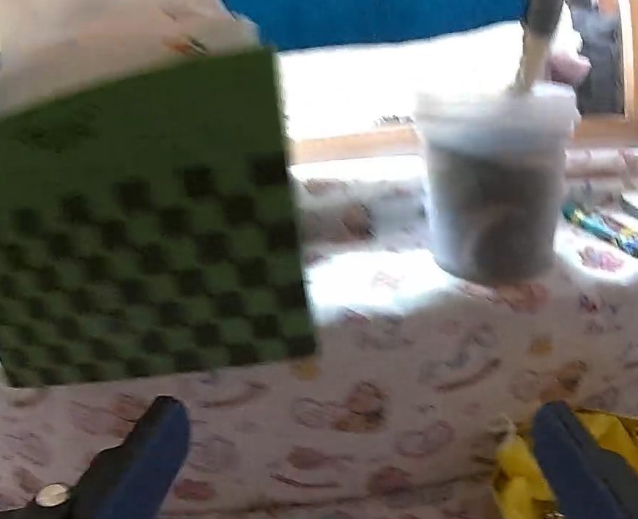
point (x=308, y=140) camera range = 0.339 m
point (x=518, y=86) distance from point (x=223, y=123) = 0.144 m
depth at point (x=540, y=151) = 0.203 m
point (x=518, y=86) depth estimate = 0.196 m
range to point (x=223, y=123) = 0.151 m
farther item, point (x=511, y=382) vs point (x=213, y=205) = point (x=511, y=382)
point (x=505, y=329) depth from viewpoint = 0.222 m
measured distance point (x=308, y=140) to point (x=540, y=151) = 0.184 m
